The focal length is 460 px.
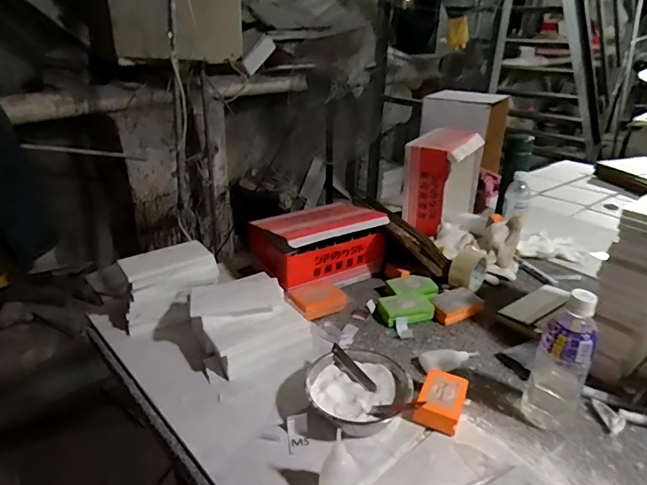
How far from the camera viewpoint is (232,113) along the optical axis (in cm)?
208.0

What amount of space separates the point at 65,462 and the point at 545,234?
1722 millimetres

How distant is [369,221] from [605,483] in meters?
0.566

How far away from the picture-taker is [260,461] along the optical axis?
58.2 cm

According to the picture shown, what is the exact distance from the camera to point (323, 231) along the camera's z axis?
2.982 ft

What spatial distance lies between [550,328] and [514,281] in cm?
41.0

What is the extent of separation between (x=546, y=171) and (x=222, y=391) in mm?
1987

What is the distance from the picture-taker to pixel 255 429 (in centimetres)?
62.5

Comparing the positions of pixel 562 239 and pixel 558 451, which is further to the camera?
pixel 562 239

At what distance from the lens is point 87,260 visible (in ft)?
7.472

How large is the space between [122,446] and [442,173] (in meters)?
1.471

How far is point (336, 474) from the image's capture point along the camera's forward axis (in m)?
0.522

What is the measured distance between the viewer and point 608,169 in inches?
79.94

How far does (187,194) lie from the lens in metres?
2.016

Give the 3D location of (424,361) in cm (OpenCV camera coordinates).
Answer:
(16.6, 19.5, 75.4)

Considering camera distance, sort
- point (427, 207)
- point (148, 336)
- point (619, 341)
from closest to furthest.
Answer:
point (619, 341)
point (148, 336)
point (427, 207)

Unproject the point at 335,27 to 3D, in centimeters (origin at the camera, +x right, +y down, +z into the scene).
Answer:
(5.9, -104.1, 223.1)

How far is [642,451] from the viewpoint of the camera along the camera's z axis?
609 mm

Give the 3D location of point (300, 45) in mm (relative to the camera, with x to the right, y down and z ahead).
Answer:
(-101, -879, 2054)

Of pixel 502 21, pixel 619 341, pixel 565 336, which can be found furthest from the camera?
pixel 502 21

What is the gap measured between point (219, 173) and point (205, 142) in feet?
0.934

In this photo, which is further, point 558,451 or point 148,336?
point 148,336

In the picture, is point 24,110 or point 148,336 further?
point 24,110
